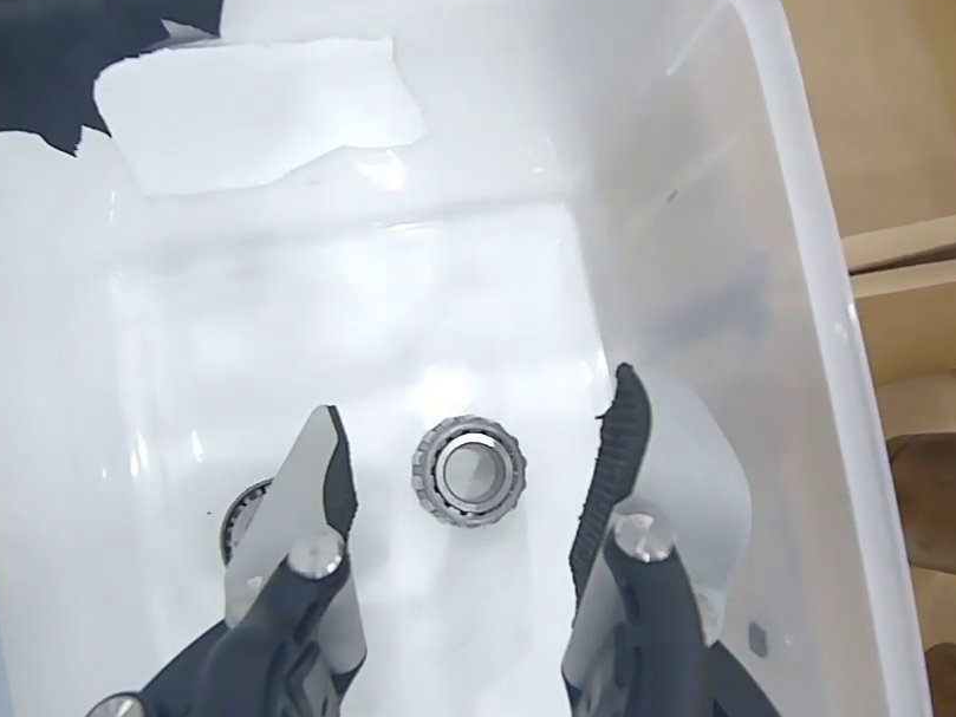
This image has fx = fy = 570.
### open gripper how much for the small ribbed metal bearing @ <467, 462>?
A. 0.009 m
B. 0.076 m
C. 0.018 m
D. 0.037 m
D

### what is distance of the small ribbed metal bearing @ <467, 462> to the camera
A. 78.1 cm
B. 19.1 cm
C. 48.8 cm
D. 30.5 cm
B

